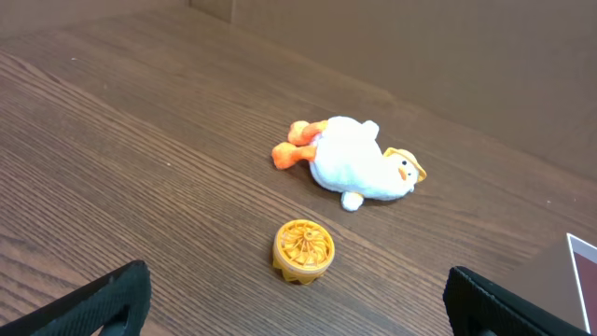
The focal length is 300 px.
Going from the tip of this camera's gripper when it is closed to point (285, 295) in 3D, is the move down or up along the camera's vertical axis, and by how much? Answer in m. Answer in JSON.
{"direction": "down", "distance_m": 0.067}

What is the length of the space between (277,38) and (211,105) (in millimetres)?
289

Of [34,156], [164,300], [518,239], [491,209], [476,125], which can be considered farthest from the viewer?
[476,125]

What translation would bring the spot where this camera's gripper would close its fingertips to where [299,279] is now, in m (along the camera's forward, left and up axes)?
(0.149, -0.001, -0.055)

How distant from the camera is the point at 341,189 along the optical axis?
328mm

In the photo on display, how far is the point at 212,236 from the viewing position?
0.867 ft

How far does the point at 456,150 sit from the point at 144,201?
454 millimetres

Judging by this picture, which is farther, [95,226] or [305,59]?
[305,59]

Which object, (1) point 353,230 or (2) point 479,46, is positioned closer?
(1) point 353,230

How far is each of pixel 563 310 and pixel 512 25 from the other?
0.44m

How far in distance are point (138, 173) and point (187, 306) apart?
145 mm

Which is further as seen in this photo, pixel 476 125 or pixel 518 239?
pixel 476 125

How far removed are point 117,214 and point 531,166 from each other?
609 millimetres

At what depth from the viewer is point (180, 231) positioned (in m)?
0.26

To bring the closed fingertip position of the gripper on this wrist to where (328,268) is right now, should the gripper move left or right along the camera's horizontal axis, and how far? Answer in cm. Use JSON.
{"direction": "right", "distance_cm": 2.7}

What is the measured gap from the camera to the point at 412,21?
20.07 inches

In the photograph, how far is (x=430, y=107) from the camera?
573 mm

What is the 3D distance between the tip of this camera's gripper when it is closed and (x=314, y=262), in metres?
0.15

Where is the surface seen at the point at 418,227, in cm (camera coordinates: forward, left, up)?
(33.8, -13.3, -6.5)

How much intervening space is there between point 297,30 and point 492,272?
519 millimetres

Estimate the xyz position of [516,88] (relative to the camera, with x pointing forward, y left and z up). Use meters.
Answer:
(0.502, -0.363, 0.136)

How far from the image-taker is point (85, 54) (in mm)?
426

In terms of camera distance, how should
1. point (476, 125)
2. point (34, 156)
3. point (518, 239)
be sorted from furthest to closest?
point (476, 125) → point (518, 239) → point (34, 156)

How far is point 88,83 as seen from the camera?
37.9 centimetres

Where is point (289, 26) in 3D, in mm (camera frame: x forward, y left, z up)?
(599, 20, 283)

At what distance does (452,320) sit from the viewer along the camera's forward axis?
3.57 inches

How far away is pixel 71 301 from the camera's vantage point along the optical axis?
0.217 feet
